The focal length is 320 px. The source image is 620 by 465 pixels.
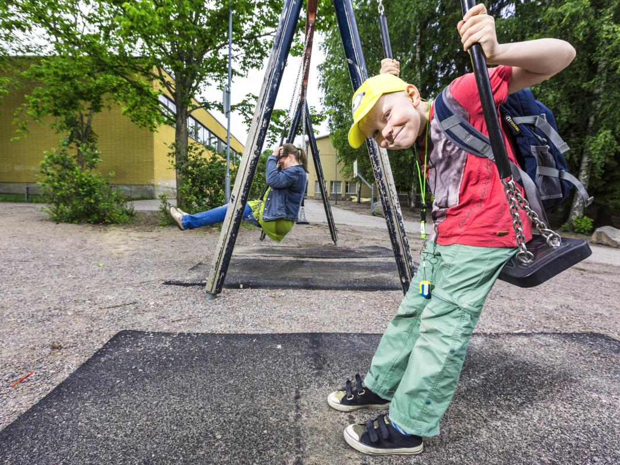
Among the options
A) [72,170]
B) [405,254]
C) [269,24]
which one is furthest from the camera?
[269,24]

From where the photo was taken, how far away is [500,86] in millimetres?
1235

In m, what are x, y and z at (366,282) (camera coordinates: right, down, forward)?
(0.64, 0.56, 3.69)

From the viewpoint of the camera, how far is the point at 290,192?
3915mm

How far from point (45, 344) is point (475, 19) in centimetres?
285

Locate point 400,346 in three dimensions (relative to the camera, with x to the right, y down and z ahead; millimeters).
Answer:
(416, 529, 1516)

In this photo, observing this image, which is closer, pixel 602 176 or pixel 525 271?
pixel 525 271

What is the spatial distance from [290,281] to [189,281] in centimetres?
112

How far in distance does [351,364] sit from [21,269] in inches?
161

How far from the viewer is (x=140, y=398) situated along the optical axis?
155cm

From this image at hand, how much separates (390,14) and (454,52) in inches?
115

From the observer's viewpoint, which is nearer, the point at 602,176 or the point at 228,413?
the point at 228,413

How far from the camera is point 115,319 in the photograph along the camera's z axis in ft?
8.12

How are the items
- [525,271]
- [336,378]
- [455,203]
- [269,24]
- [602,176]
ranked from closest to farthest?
[525,271]
[455,203]
[336,378]
[269,24]
[602,176]

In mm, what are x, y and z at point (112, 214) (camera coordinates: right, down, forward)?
(-4502, -415, 7183)

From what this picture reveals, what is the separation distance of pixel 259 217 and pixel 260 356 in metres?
2.34

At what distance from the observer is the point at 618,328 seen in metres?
2.77

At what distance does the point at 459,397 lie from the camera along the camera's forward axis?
170 cm

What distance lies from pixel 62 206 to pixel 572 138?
14.4 meters

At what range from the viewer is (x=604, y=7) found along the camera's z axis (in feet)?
30.2

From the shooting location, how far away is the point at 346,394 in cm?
159

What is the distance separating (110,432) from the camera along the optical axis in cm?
132

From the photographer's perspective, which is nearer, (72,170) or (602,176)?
(72,170)
